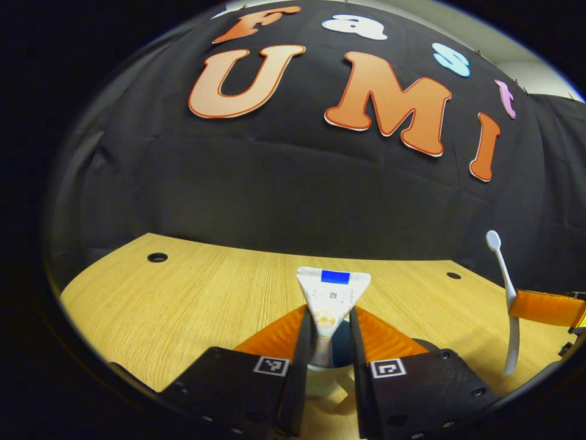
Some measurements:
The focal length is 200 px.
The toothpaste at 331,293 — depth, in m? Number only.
0.130

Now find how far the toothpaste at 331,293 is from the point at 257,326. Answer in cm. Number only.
20.6

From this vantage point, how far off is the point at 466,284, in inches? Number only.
15.7

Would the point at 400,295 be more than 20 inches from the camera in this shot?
No.

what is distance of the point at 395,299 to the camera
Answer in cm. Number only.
35.6

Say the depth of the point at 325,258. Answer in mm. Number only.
558

